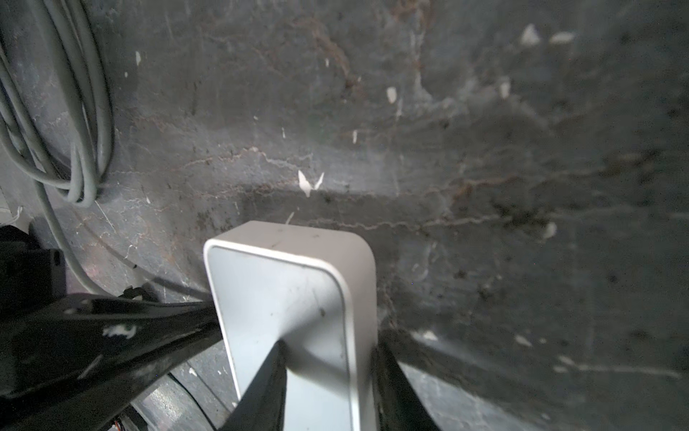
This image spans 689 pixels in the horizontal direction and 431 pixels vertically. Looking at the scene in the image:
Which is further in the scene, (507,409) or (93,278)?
(93,278)

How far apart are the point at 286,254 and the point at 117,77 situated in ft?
0.48

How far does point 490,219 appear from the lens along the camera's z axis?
6.7 centimetres

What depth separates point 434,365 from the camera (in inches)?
3.49

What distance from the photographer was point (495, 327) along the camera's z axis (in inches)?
2.94

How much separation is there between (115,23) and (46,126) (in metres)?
0.16

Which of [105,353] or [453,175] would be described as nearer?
[453,175]

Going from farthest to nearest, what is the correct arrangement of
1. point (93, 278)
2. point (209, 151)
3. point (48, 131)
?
point (93, 278), point (48, 131), point (209, 151)

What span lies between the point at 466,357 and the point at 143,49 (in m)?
0.19

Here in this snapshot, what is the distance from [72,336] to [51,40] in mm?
159

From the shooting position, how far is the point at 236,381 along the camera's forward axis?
0.386 feet

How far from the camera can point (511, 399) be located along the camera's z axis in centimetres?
7.9

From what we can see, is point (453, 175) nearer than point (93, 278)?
Yes

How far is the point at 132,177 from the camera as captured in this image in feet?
0.53

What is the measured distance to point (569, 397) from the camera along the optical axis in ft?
0.23

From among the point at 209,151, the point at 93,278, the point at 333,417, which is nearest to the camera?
the point at 333,417

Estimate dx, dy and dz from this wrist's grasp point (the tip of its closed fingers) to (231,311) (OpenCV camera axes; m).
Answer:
(-0.041, -0.013, 0.007)

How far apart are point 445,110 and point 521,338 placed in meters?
0.07

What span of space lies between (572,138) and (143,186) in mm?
204

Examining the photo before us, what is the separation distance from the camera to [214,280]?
100 mm

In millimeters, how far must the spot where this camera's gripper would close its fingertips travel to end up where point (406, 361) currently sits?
31

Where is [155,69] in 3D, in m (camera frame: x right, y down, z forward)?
(-0.085, -0.067, 0.118)

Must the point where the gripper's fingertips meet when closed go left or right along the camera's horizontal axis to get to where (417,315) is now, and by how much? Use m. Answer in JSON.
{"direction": "right", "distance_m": 0.032}

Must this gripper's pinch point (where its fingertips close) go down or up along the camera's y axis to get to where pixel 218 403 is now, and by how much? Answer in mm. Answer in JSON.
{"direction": "down", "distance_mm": 93}

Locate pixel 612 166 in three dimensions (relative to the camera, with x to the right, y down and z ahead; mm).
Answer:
(62, -10, 53)

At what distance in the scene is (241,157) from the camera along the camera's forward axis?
107 millimetres

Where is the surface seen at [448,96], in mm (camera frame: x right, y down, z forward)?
(31, -30, 64)
